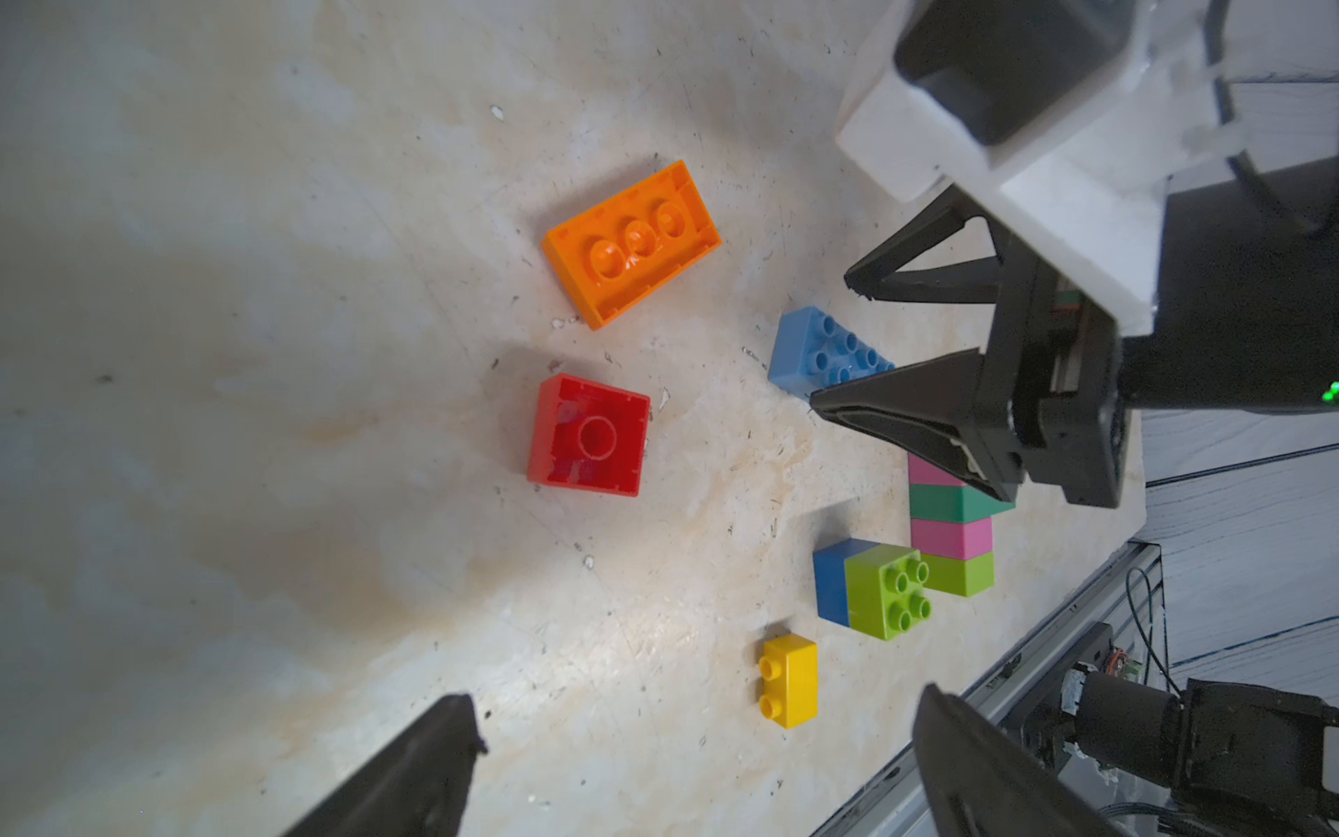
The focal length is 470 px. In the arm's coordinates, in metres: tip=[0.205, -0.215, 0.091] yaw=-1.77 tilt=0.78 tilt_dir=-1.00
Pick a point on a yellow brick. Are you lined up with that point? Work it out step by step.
Yellow brick: pixel (788, 664)
Where the gripper would land if lowered straight down: (553, 611)
Error right in the picture ≈ 0.096 m
Error up in the picture ≈ -0.033 m
Picture right, in the arm's axes = (cos(yaw), sin(yaw)) = (cos(-1.77), sin(-1.77)) = (-0.198, -0.980)
Picture up, in the arm's axes = (-sin(yaw), cos(yaw)) = (0.980, -0.198)
Move = error right * picture right + error up * picture up = 0.096 * (-0.198, -0.980) + (-0.033) * (0.980, -0.198) = (-0.051, -0.088) m
New position = tip + move = (0.205, -0.215) + (-0.051, -0.088) = (0.154, -0.303) m
Length of the move = sqrt((-0.051)^2 + (-0.088)^2) = 0.102 m
Lined up (within 0.02 m)? 0.102 >= 0.02, so no
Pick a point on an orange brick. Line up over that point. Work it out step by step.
Orange brick: pixel (630, 242)
Where the gripper would land if lowered straight down: (553, 611)
Error right in the picture ≈ 0.023 m
Error up in the picture ≈ 0.120 m
Picture right, in the arm's axes = (cos(yaw), sin(yaw)) = (cos(-1.77), sin(-1.77)) = (-0.198, -0.980)
Picture up, in the arm's axes = (-sin(yaw), cos(yaw)) = (0.980, -0.198)
Move = error right * picture right + error up * picture up = 0.023 * (-0.198, -0.980) + 0.120 * (0.980, -0.198) = (0.113, -0.046) m
New position = tip + move = (0.205, -0.215) + (0.113, -0.046) = (0.318, -0.261) m
Length of the move = sqrt(0.113^2 + (-0.046)^2) = 0.122 m
Lined up already (within 0.02 m)? 0.122 >= 0.02, so no
